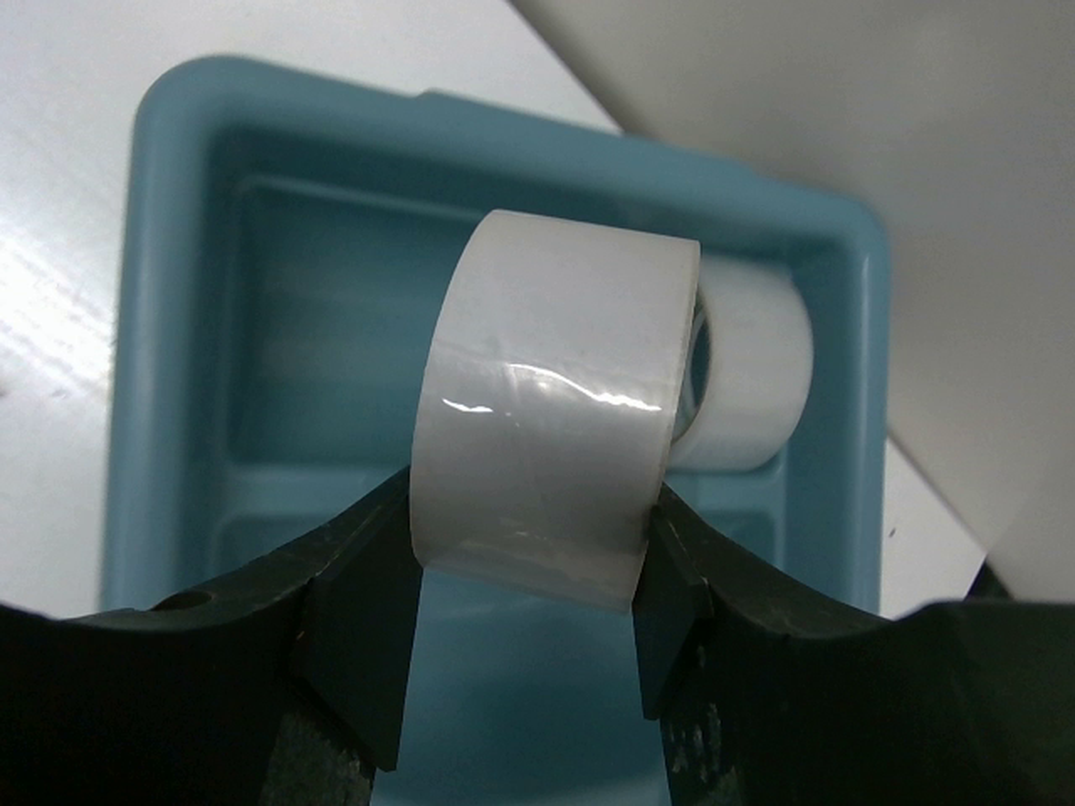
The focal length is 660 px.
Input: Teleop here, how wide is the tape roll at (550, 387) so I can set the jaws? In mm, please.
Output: 46 mm, roughly.
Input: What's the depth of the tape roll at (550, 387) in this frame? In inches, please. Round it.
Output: Around 5 in.
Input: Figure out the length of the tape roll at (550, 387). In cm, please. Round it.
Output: It comes to about 8 cm.
